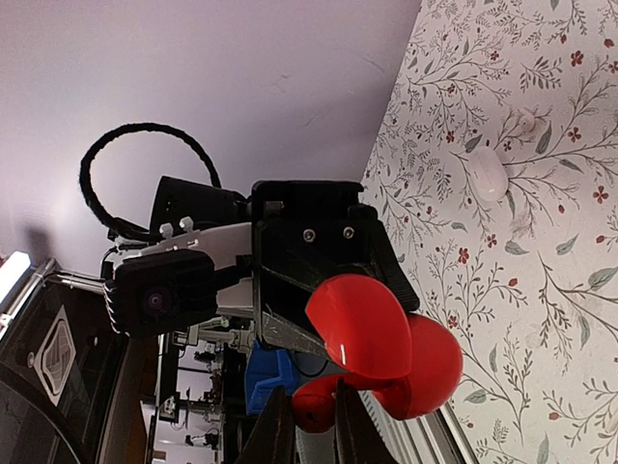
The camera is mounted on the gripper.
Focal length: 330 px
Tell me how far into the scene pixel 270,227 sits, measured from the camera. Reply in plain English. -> I'd estimate 15.7 cm.
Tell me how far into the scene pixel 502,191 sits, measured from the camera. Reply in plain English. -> I'd estimate 29.5 cm.
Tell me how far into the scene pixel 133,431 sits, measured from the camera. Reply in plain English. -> I'd estimate 336.8 cm.
